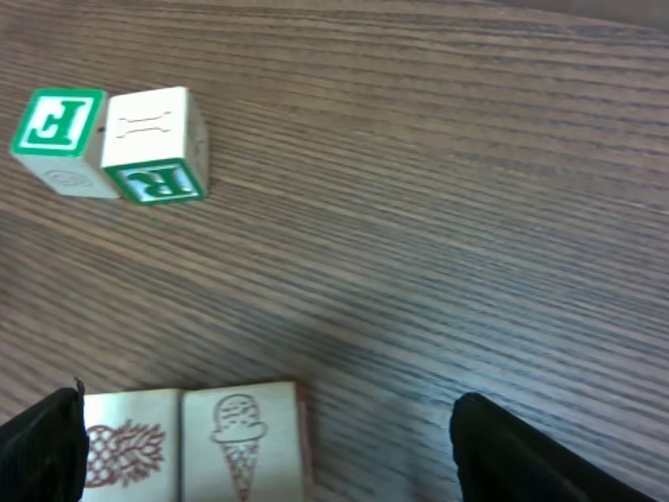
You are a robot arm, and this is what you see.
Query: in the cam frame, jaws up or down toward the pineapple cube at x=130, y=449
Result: down
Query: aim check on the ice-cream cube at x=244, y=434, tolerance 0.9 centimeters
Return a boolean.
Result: false
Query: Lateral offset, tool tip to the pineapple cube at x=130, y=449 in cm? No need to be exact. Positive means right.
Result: -4
